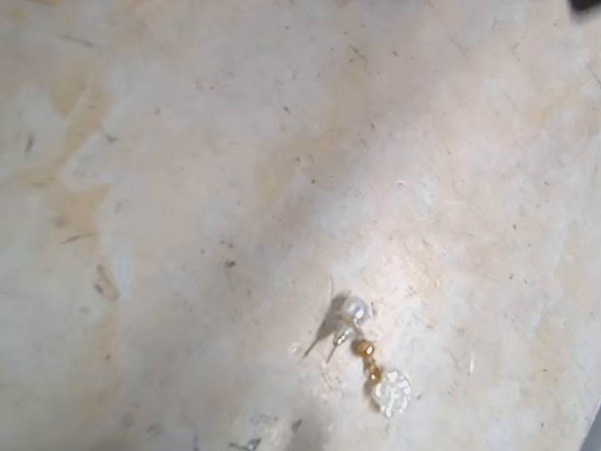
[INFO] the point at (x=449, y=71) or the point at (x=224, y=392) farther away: point at (x=449, y=71)
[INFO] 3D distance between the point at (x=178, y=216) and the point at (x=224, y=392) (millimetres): 42
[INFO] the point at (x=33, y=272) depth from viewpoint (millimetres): 110
